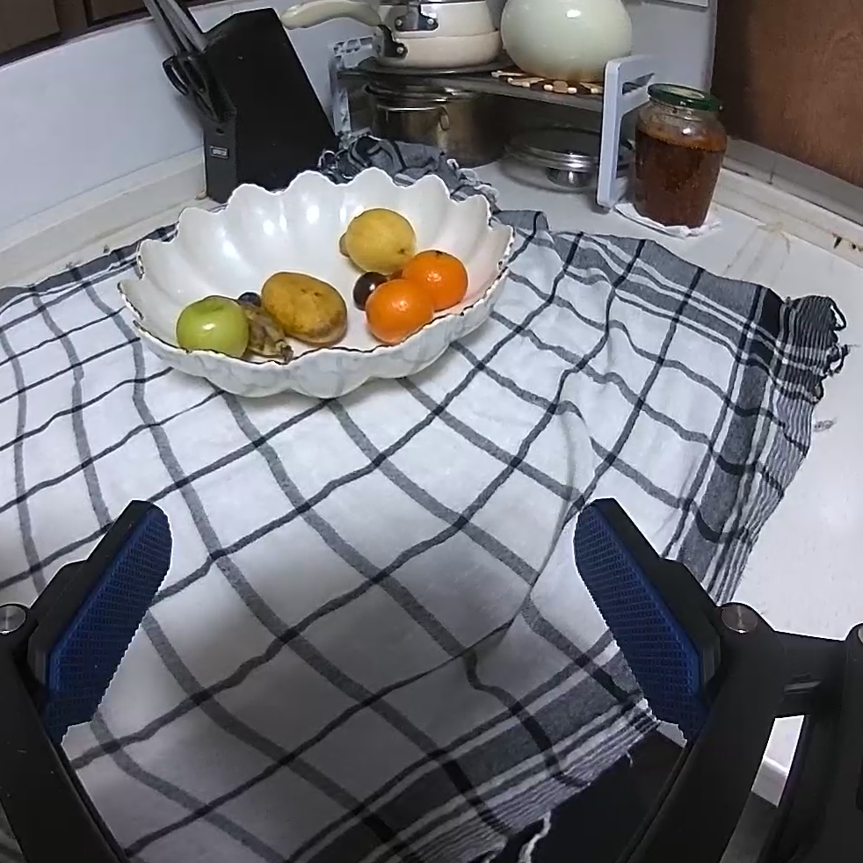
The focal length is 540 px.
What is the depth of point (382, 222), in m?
0.425
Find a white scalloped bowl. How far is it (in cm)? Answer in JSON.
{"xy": [277, 227], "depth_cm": 49.2}
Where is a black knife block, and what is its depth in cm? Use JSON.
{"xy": [259, 99], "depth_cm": 57.2}
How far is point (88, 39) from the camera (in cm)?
50.2
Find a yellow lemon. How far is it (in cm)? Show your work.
Pixel: (380, 242)
Edges: (355, 267), (402, 216)
Size in the image = sqrt((402 - 355)^2 + (267 - 216)^2) = 69 px
True size ≈ 5.7 cm
Depth = focal length * true size / size in the image = 540 * 5.7 / 69 = 44.6 cm
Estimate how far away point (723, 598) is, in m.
0.204
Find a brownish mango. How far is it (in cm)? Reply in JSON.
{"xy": [305, 308], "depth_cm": 37.1}
